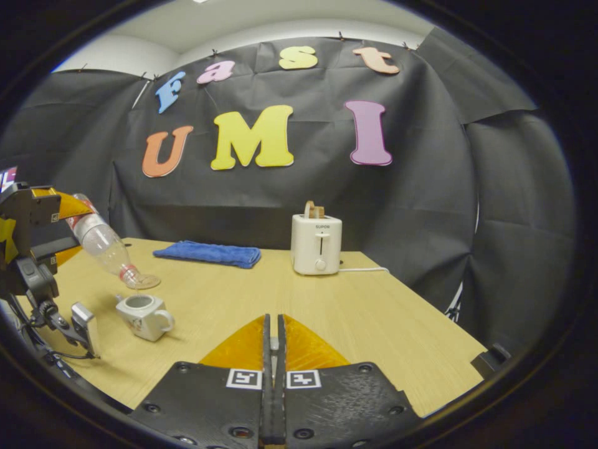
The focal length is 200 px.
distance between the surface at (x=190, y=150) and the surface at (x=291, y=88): 57 centimetres
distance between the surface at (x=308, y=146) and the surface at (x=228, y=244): 55 centimetres
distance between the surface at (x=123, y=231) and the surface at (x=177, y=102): 90 centimetres
